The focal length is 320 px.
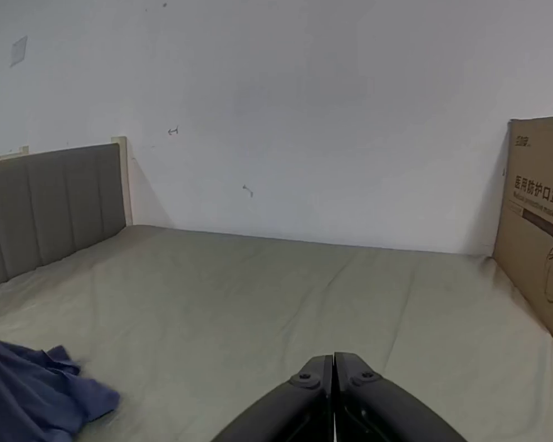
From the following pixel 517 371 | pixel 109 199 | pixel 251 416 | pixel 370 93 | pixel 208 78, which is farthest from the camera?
pixel 109 199

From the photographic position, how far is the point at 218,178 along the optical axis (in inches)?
47.38

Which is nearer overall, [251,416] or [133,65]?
[251,416]

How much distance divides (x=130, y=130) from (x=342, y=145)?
909 mm

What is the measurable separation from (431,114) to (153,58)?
1106 mm

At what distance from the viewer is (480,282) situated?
2.492ft

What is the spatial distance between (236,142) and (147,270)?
0.551 m

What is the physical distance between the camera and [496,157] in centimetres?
87.8

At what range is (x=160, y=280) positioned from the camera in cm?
82.3

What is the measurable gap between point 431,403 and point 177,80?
4.241 feet

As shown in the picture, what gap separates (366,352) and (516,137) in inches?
32.96

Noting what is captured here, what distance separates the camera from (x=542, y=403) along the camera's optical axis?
32.3 centimetres

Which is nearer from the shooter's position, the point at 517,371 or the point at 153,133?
the point at 517,371

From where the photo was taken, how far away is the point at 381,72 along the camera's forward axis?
0.930 metres

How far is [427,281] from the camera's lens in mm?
783

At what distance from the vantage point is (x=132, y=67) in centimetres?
120.1

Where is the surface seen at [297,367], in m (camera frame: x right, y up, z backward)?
(0.028, -0.247, -0.500)

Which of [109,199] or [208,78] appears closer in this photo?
[208,78]

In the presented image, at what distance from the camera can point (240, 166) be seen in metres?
1.163

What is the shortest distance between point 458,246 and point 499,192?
247 mm

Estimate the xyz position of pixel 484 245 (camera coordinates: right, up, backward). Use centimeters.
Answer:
(73.8, -9.2, -96.3)

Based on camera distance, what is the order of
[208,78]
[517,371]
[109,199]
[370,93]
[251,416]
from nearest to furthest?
[251,416] → [517,371] → [370,93] → [208,78] → [109,199]

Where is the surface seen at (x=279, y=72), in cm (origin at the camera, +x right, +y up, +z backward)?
(-0.6, 51.7, -103.2)
